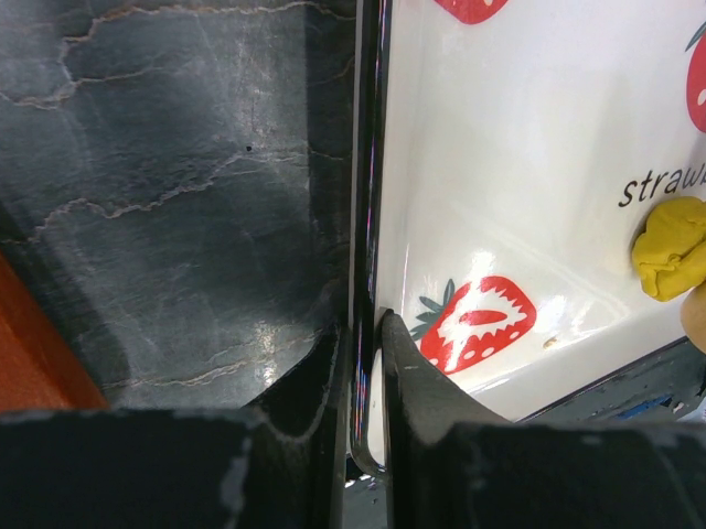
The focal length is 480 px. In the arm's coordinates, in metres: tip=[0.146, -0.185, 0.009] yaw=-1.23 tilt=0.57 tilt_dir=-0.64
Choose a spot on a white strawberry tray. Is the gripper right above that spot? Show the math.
White strawberry tray: at (568, 120)
Where the gripper would land: (366, 325)
Error right in the picture ≈ 0.073 m
Error up in the picture ≈ 0.054 m
Picture right, in the arm's axes = (cos(yaw), sin(yaw)) = (cos(-1.23), sin(-1.23)) = (0.334, -0.942)
Picture up, in the arm's axes = (-sin(yaw), cos(yaw)) = (0.942, 0.334)
Move = error right × picture right + error up × picture up = 0.073 × (0.334, -0.942) + 0.054 × (0.942, 0.334) = (0.075, -0.051) m
Target = tip + move = (0.146, -0.185) + (0.075, -0.051) = (0.221, -0.236) m
Distance to move = √(0.075² + (-0.051)²) = 0.091 m
Lined up (within 0.02 m)? 0.091 ≥ 0.02, so no
